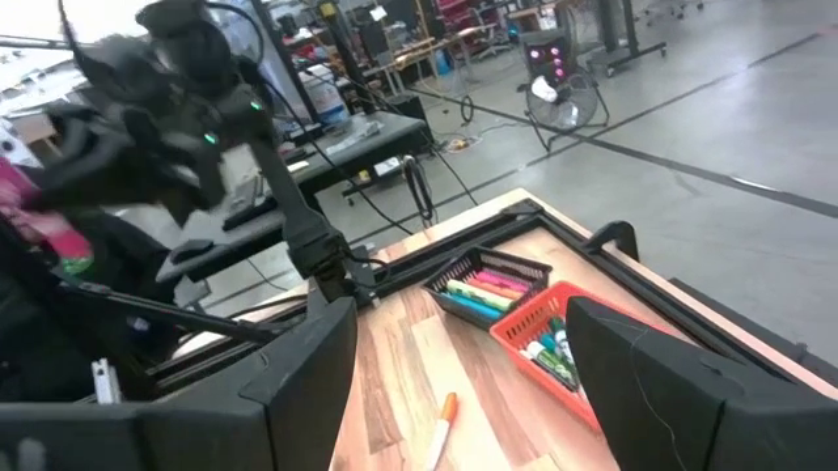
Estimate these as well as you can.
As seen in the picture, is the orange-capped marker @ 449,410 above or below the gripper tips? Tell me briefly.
The orange-capped marker @ 449,410 appears below the gripper tips in the picture.
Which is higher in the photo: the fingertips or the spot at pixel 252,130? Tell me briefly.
In the photo, the spot at pixel 252,130 appears higher than the fingertips.
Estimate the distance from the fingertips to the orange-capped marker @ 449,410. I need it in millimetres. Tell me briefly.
I'd put it at 387 millimetres.
